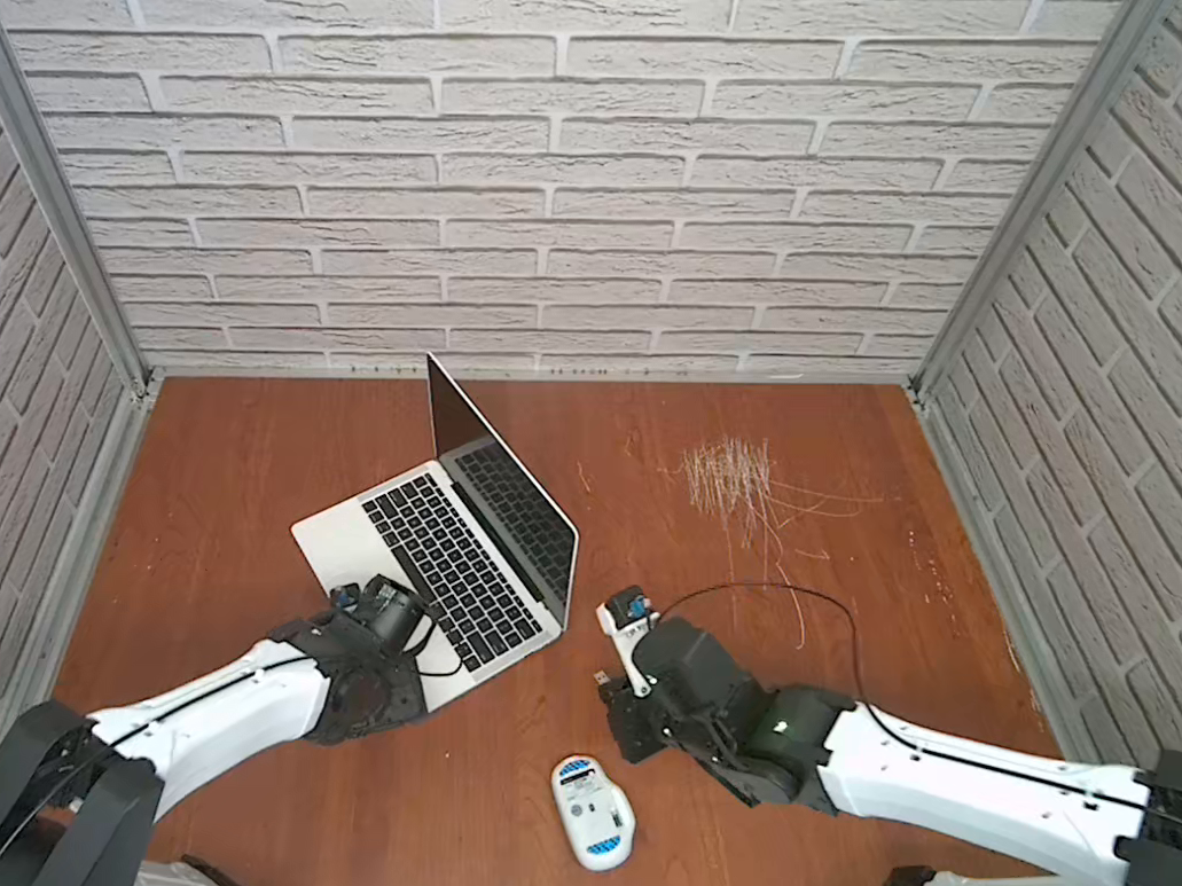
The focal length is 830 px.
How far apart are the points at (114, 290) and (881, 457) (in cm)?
108.3
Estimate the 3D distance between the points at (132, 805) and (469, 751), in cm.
49.9
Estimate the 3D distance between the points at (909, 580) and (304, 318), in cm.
87.7
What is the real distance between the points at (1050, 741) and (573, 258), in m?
0.787
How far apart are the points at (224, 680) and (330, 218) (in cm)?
68.2
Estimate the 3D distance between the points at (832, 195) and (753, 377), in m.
0.315
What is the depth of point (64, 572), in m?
1.075
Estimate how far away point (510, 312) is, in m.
1.194
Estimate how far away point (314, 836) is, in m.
0.833
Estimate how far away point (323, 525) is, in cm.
106.1
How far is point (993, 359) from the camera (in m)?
1.122
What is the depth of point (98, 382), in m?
1.171
